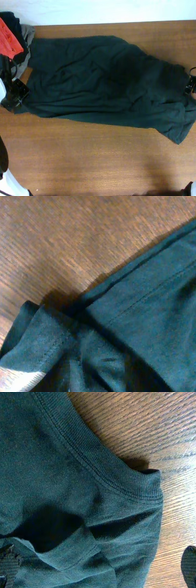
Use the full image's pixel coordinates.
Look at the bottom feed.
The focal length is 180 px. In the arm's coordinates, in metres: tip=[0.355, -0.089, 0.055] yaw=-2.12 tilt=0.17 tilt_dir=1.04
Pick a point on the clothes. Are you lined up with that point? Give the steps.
Clothes: pixel (10, 463)
Spot straight below the gripper: (111, 507)
Gap right in the picture ≈ -0.085 m
Gap up in the picture ≈ 0.030 m
Picture right, in the arm's axes = (cos(yaw), sin(yaw)) = (cos(-2.12), sin(-2.12)) = (-0.522, -0.853)
Picture up, in the arm's axes = (-sin(yaw), cos(yaw)) = (0.853, -0.522)
Move = gap right × picture right + gap up × picture up = -0.085 × (-0.522, -0.853) + 0.030 × (0.853, -0.522) = (0.070, 0.057) m
New position = tip + move = (0.355, -0.089) + (0.070, 0.057) = (0.425, -0.032) m
Length of the move = √(0.070² + 0.057²) = 0.090 m
Lined up (within 0.02 m)? 0.090 ≥ 0.02, so no
